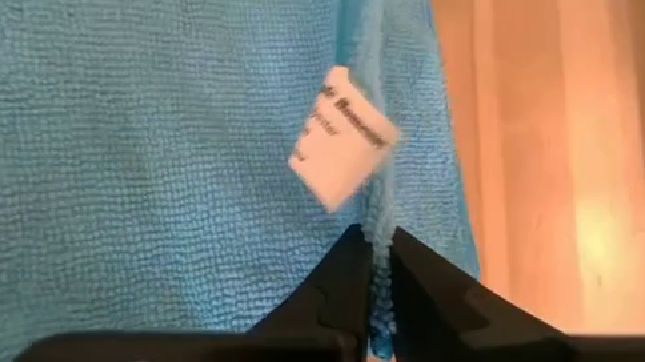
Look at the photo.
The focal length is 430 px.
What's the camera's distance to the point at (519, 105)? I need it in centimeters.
Approx. 19.2 centimeters.
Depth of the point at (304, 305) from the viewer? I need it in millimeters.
Approx. 67 millimeters.
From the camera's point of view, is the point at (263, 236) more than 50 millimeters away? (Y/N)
Y.
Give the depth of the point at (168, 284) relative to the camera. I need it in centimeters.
Approx. 11.1 centimeters.
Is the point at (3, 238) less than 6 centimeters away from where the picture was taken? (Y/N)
N.
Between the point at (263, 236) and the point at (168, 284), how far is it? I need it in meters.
Approx. 0.028 meters.
